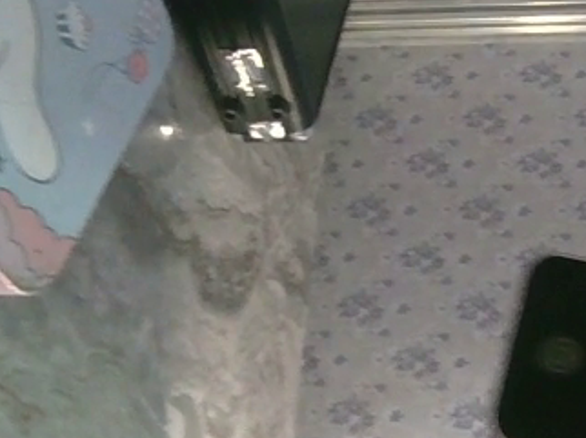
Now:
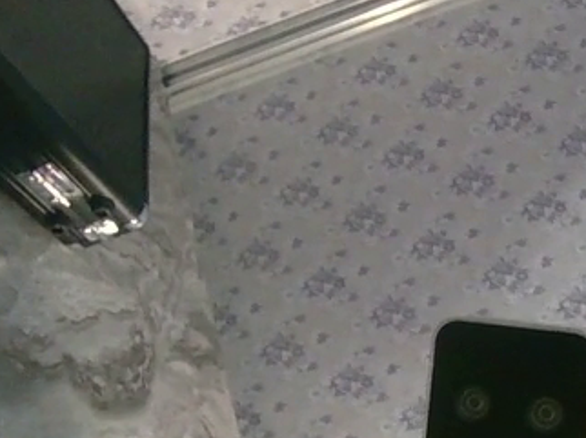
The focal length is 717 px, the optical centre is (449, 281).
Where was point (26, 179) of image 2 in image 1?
[223, 56]
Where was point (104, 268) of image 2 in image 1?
[247, 167]
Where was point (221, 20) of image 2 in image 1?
out of view
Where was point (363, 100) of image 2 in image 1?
[519, 98]
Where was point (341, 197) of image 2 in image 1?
[467, 181]
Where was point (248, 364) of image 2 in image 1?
[324, 308]
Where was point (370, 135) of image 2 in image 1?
[515, 132]
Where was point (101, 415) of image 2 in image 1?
[203, 305]
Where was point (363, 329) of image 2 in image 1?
[445, 315]
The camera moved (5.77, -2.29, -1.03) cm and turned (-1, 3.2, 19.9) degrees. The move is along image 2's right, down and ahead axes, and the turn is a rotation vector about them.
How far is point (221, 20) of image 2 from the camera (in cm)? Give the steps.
Match in image 1: out of view, so can't triangulate
Depth ≈ 82.4 cm
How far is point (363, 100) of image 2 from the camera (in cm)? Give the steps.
Match in image 1: (519, 98)
Lens distortion: small
With the camera's turn undone = (519, 98) rotated by (1, -3.2, -19.9) degrees = (411, 79)
Shift in x = 411 − 363 = 48 px
Pixels from centre = 411 − 449 = -38 px
Depth = (focal length × move right − pixels from centre × move ahead) ÷ shift = (717 × 5.77 − (-38) × (-1.03)) ÷ 48 = (4137.09 − 39.14) ÷ 48 = 4097.95 ÷ 48 = 85.4 cm
